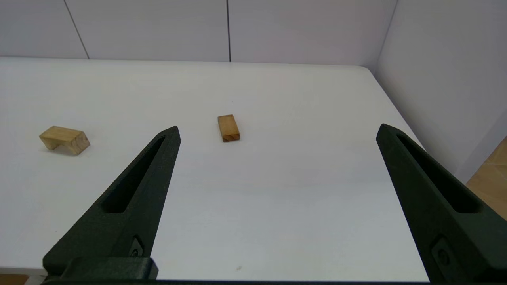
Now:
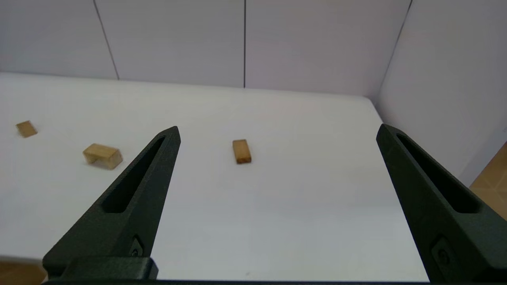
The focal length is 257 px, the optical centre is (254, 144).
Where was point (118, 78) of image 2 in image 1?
[87, 57]
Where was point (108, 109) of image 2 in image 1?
[75, 90]
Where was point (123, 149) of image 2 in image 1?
[88, 131]
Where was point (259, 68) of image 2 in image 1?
[245, 39]
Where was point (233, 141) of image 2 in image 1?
[219, 117]
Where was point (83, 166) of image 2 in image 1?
[42, 153]
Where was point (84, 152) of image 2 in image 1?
[42, 136]
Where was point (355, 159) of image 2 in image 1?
[357, 131]
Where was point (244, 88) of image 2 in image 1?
[229, 62]
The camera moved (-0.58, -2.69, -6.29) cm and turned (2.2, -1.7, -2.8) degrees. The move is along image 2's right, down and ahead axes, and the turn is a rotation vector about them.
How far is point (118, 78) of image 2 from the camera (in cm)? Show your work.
In image 1: (87, 57)
Lens distortion: small
Without the rotation = (87, 57) rotated by (-2.2, 1.7, 2.8) degrees = (104, 62)
Shift in y = 62 − 78 = -16 px
Pixels from centre = 62 − 144 = -82 px
Depth = (focal length × move down − pixels from centre × move ahead) ÷ shift = (257 × (-2.69) − (-82) × (-6.29)) ÷ (-16) = (-691.33 − 515.78) ÷ (-16) = -1207.11 ÷ (-16) = 75.4 cm
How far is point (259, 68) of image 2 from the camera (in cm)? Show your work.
In image 1: (245, 39)
Lens distortion: small
Without the rotation = (245, 39) rotated by (-2.2, 1.7, 2.8) degrees = (258, 50)
Shift in y = 50 − 68 = -18 px
Pixels from centre = 50 − 144 = -94 px
Depth = (focal length × move down − pixels from centre × move ahead) ÷ shift = (257 × (-2.69) − (-94) × (-6.29)) ÷ (-18) = (-691.33 − 591.26) ÷ (-18) = -1282.59 ÷ (-18) = 71.3 cm
